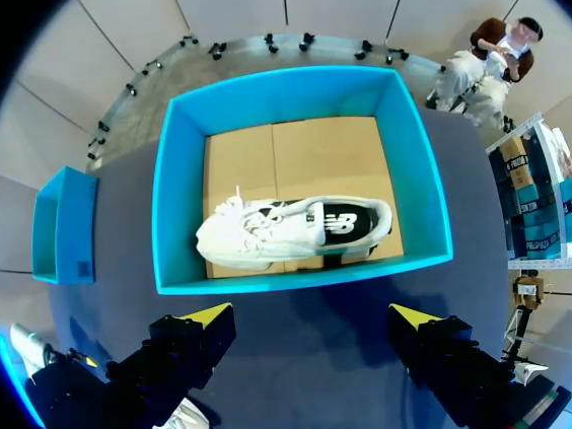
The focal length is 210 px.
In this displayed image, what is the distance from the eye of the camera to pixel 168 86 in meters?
1.529

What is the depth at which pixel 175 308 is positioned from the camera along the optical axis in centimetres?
35.9

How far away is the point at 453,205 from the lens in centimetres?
33.7

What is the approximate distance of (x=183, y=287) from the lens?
223 millimetres

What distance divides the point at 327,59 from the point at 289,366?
1930 millimetres

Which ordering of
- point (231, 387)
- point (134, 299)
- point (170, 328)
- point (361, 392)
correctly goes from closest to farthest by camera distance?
1. point (170, 328)
2. point (361, 392)
3. point (231, 387)
4. point (134, 299)

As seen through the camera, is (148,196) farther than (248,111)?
Yes

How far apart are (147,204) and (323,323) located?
439 mm

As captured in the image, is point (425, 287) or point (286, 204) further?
point (425, 287)

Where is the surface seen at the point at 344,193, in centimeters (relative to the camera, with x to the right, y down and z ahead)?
(10.1, -3.8, 36.3)

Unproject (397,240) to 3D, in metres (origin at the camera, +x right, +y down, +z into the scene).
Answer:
(0.193, 0.044, 0.334)

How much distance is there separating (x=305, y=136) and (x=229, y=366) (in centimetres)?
46.8

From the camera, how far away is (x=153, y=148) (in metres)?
0.441

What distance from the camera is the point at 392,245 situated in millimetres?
333

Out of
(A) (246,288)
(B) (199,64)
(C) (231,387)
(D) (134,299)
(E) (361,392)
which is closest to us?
(A) (246,288)

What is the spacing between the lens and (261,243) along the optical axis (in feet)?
0.869

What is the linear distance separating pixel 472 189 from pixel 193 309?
2.098 ft

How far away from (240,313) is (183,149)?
300mm

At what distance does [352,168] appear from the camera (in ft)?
1.211

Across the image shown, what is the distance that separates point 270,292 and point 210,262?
0.121 meters

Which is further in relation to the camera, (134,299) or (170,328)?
(134,299)

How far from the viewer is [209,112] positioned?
33.6 cm

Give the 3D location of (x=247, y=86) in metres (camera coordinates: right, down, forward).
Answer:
(-0.065, -0.202, 0.291)
